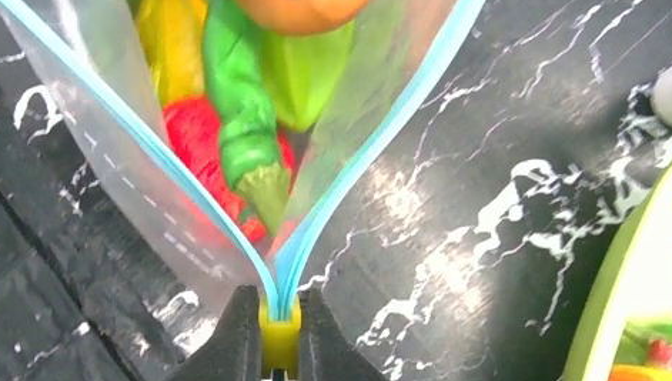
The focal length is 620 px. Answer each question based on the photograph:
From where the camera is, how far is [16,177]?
33.5cm

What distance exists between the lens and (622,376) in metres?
0.278

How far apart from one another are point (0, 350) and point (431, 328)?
23.3cm

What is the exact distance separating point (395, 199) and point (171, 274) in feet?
0.417

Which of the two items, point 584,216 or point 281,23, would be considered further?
point 584,216

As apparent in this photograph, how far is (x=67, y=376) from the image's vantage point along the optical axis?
0.320m

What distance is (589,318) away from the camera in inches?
11.01

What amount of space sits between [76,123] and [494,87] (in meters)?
0.227

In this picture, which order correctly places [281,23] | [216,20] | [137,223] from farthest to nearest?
1. [137,223]
2. [216,20]
3. [281,23]

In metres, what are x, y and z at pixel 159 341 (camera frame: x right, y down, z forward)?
(-0.096, 0.082, 0.326)

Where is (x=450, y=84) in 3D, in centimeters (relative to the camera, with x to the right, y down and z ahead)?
(6.1, -5.7, 34.5)

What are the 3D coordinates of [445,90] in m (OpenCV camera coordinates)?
(0.059, -0.054, 0.344)

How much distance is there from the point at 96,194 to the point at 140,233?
3.3 cm

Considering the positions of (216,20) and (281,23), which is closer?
(281,23)

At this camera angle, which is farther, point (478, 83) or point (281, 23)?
point (478, 83)

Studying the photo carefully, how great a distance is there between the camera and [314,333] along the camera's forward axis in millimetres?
110

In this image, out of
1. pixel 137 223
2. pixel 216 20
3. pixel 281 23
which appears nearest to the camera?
pixel 281 23

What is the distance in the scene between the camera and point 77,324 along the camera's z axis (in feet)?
1.064

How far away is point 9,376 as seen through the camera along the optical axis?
317 millimetres

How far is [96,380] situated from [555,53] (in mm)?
306

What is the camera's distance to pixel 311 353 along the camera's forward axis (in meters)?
0.099

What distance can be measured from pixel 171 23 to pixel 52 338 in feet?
0.644

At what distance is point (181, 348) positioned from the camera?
325 millimetres
